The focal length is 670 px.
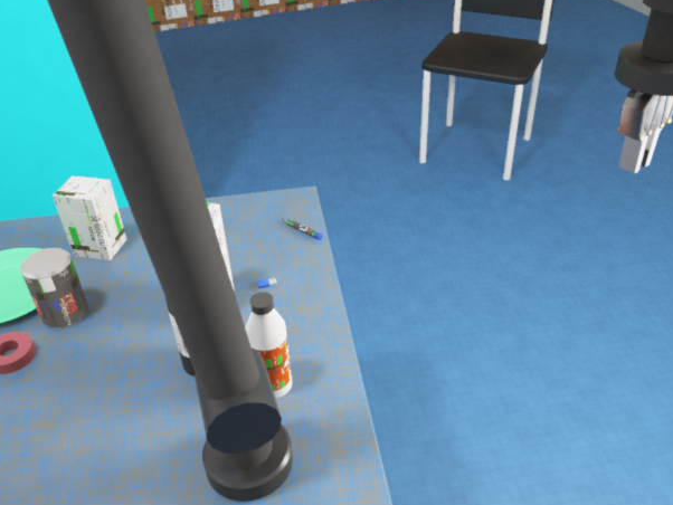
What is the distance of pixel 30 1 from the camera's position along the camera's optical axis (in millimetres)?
1934

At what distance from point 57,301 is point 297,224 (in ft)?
1.428

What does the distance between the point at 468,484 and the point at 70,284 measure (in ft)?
3.812

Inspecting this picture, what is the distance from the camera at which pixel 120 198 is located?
236.9 cm

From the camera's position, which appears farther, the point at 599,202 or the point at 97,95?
the point at 599,202

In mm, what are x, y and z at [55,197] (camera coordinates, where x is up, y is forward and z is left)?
(93, 1131, 474)

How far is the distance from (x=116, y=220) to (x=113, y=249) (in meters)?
0.052

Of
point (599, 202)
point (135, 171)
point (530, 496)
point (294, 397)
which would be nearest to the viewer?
point (135, 171)

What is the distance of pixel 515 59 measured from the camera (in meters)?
2.724

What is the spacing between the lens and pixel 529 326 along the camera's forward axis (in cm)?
216.9

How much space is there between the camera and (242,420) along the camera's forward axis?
0.732 m

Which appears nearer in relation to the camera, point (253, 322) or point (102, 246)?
point (253, 322)

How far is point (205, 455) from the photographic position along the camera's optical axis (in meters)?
0.826

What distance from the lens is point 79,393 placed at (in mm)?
956

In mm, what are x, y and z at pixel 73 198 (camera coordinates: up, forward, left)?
(91, 1124, 441)

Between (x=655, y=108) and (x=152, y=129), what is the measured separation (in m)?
0.501

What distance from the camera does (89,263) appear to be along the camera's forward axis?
1193 mm
